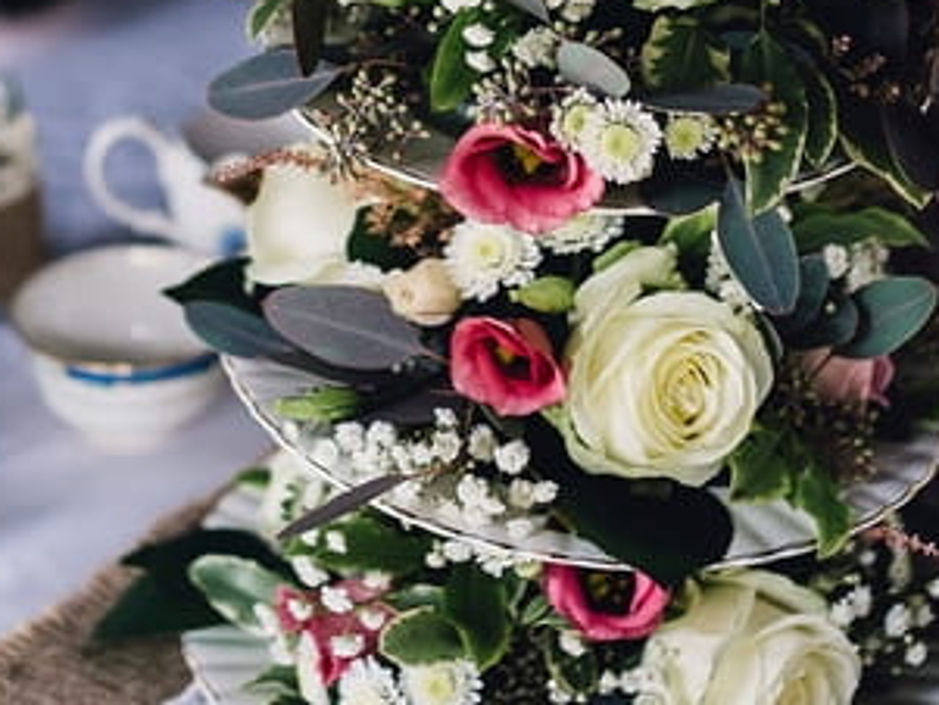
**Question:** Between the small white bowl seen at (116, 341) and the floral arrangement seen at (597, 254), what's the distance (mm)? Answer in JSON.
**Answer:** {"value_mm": 335}

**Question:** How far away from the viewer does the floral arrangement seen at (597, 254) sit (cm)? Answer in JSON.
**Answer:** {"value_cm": 123.0}

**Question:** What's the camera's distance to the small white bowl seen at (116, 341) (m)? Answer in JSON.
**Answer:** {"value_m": 1.519}

